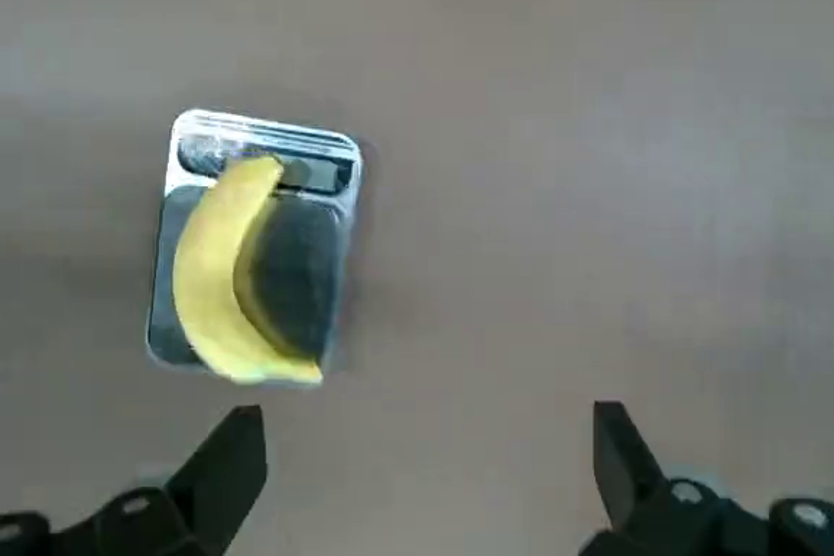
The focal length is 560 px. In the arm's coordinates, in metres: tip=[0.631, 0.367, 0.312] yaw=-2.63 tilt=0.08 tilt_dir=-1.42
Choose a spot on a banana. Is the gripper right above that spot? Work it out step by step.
Banana: pixel (242, 350)
Going straight down, the gripper lands at: (444, 265)
Offset right in the picture ≈ -0.146 m
Offset up in the picture ≈ -0.053 m
Picture right, in the arm's axes = (cos(yaw), sin(yaw)) = (cos(-2.63), sin(-2.63)) = (-0.872, -0.490)
Picture up, in the arm's axes = (-sin(yaw), cos(yaw)) = (0.490, -0.872)
Move = offset right × picture right + offset up × picture up = -0.146 × (-0.872, -0.490) + (-0.053) × (0.490, -0.872) = (0.101, 0.118) m
Goal = tip + move = (0.631, 0.367) + (0.101, 0.118) = (0.732, 0.485) m
Distance to move = √(0.101² + 0.118²) = 0.155 m
Lined up (within 0.02 m)? 0.155 ≥ 0.02, so no
